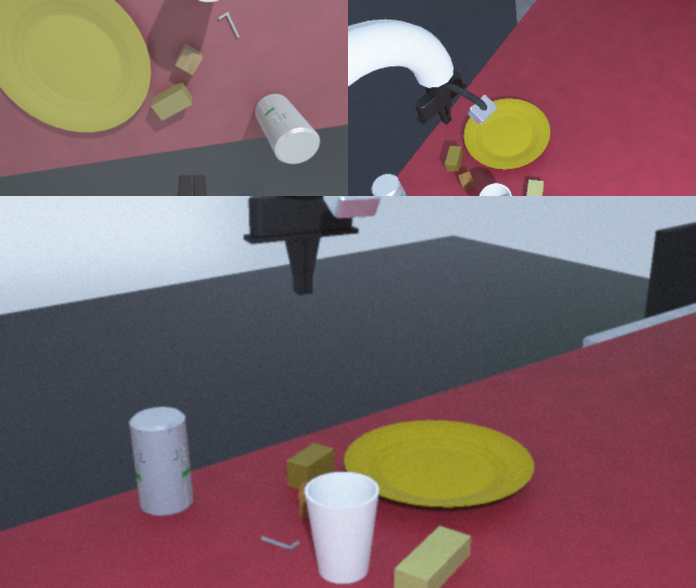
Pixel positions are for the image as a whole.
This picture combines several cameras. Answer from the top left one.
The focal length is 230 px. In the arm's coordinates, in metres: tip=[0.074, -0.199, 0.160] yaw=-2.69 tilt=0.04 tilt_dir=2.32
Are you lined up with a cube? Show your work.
Cube: pixel (188, 59)
Spot straight below the gripper: (189, 66)
Gap right in the image ≈ -0.001 m
Gap up in the image ≈ 0.012 m
Image right, in the arm's axes = (cos(yaw), sin(yaw)) = (cos(-2.69), sin(-2.69)) = (-0.900, -0.436)
Image up, in the arm's axes = (-sin(yaw), cos(yaw)) = (0.436, -0.900)
Move = gap right × image right + gap up × image up = -0.001 × (-0.900, -0.436) + 0.012 × (0.436, -0.900) = (0.006, -0.010) m
New position = tip + move = (0.074, -0.199) + (0.006, -0.010) = (0.080, -0.209) m
Length of the move = √(0.006² + (-0.010)²) = 0.012 m
Lined up (within 0.02 m)? 0.012 < 0.02, so yes
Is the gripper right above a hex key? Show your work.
Hex key: pixel (231, 22)
Spot straight below the gripper: (189, 66)
Gap right in the image ≈ 0.065 m
Gap up in the image ≈ 0.062 m
Image right, in the arm's axes = (cos(yaw), sin(yaw)) = (cos(-2.69), sin(-2.69)) = (-0.900, -0.436)
Image up, in the arm's axes = (-sin(yaw), cos(yaw)) = (0.436, -0.900)
Move = gap right × image right + gap up × image up = 0.065 × (-0.900, -0.436) + 0.062 × (0.436, -0.900) = (-0.031, -0.084) m
New position = tip + move = (0.074, -0.199) + (-0.031, -0.084) = (0.043, -0.283) m
Length of the move = √((-0.031)² + (-0.084)²) = 0.090 m
Lined up (within 0.02 m)? 0.090 ≥ 0.02, so no
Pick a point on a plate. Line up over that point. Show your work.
Plate: pixel (72, 62)
Spot straight below the gripper: (189, 66)
Gap right in the image ≈ -0.192 m
Gap up in the image ≈ 0.001 m
Image right, in the arm's axes = (cos(yaw), sin(yaw)) = (cos(-2.69), sin(-2.69)) = (-0.900, -0.436)
Image up, in the arm's axes = (-sin(yaw), cos(yaw)) = (0.436, -0.900)
Move = gap right × image right + gap up × image up = -0.192 × (-0.900, -0.436) + 0.001 × (0.436, -0.900) = (0.173, 0.083) m
New position = tip + move = (0.074, -0.199) + (0.173, 0.083) = (0.247, -0.116) m
Length of the move = √(0.173² + 0.083²) = 0.192 m
Already lined up (within 0.02 m)? 0.192 ≥ 0.02, so no
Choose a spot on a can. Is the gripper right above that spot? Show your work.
Can: pixel (286, 129)
Spot straight below the gripper: (189, 66)
Gap right in the image ≈ 0.137 m
Gap up in the image ≈ -0.068 m
Image right, in the arm's axes = (cos(yaw), sin(yaw)) = (cos(-2.69), sin(-2.69)) = (-0.900, -0.436)
Image up, in the arm's axes = (-sin(yaw), cos(yaw)) = (0.436, -0.900)
Move = gap right × image right + gap up × image up = 0.137 × (-0.900, -0.436) + (-0.068) × (0.436, -0.900) = (-0.153, 0.001) m
New position = tip + move = (0.074, -0.199) + (-0.153, 0.001) = (-0.079, -0.198) m
Length of the move = √((-0.153)² + 0.001²) = 0.153 m
Lined up (within 0.02 m)? 0.153 ≥ 0.02, so no
